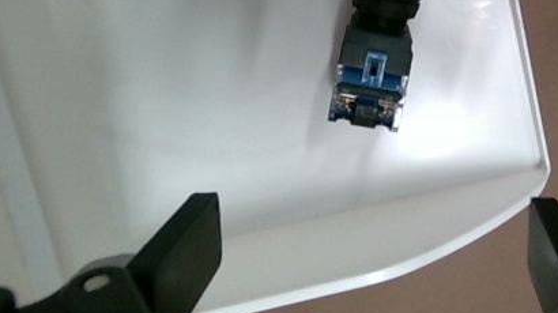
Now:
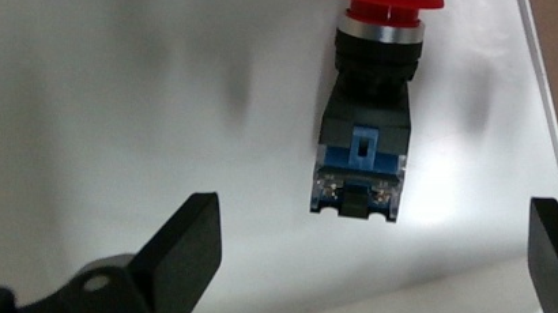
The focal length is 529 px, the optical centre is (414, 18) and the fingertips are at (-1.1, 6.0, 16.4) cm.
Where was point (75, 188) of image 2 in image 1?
[127, 121]
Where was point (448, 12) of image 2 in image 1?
out of view
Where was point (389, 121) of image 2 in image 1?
[396, 48]
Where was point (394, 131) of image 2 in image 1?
[399, 55]
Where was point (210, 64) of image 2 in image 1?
[244, 5]
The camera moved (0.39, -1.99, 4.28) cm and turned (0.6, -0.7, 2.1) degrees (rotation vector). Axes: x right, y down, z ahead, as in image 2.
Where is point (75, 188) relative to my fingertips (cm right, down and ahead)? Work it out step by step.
Match in image 1: (127, 121)
Lens distortion: small
Without the rotation = (127, 121) rotated by (-0.6, 0.7, -2.1) degrees = (139, 136)
Shift in x = 139 - 75 = 64 px
Pixels from centre = 139 - 414 = -275 px
Depth = (focal length * move right - pixels from centre * move ahead) / shift = (529 * 0.39 - (-275) * 4.28) / 64 = (206.31 - (-1177)) / 64 = 1383.31 / 64 = 21.6 cm
Right of the camera: about -14.0 cm
Down from the camera: about 7.1 cm
Offset = (right, down, depth) - fingertips = (-14.0, 7.1, 21.6) - (-1.1, 6.0, 16.4) = (-12.9, 1.1, 5.2) cm
Between the fingers? no
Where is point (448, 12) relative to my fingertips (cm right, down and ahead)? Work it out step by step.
Match in image 1: out of view, so can't triangulate
Depth by eye: about 23.0 cm
Right of the camera = (x - centre x) * depth / focal length = (448 - 414) * 23.0 / 529 = 1.5 cm
Down from the camera = (y - centre y) * depth / focal length = (12 - 18) * 23.0 / 529 = -0.3 cm
Offset = (right, down, depth) - fingertips = (1.5, -0.3, 23.0) - (-1.1, 6.0, 16.4) = (2.6, -6.3, 6.6) cm
Between the fingers? no
